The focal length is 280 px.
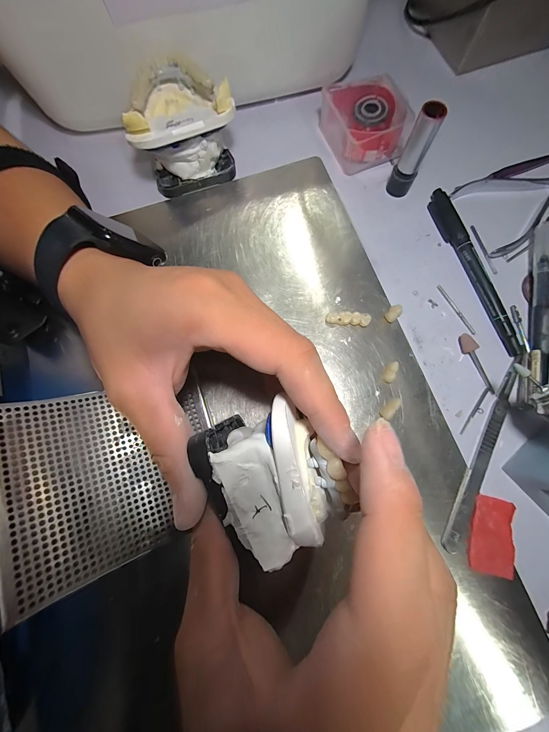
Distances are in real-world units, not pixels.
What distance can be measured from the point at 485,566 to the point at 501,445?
2.92 inches

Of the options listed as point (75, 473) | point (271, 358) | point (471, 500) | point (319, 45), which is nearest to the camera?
point (271, 358)

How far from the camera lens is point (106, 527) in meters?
0.15

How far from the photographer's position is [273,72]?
23.4 centimetres

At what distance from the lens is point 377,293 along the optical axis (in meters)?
0.21

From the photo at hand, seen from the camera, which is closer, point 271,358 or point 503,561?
point 271,358

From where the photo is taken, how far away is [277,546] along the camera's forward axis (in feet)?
0.39

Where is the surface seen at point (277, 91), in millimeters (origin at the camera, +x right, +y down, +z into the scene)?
(3, -246, 249)

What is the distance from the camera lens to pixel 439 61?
26.5 centimetres

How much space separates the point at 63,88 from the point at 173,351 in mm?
260

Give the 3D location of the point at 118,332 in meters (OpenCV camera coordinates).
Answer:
(-0.066, -0.014, 0.118)

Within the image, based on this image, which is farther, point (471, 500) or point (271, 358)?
point (471, 500)

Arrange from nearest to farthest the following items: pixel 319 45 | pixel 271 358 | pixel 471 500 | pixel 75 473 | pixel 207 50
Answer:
pixel 271 358 → pixel 75 473 → pixel 471 500 → pixel 207 50 → pixel 319 45

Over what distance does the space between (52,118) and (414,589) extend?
0.40m

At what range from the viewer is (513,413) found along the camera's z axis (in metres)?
0.19

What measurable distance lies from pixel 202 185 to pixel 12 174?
124 millimetres

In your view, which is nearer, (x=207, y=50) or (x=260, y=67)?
(x=207, y=50)

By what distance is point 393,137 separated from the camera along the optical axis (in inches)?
8.65

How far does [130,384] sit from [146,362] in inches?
0.50

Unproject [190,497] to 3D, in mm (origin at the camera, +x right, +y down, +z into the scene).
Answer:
(-35, 54, 115)

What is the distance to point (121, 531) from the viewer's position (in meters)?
0.15

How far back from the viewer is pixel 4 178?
16.1 centimetres

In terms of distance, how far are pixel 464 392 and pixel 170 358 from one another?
193 mm
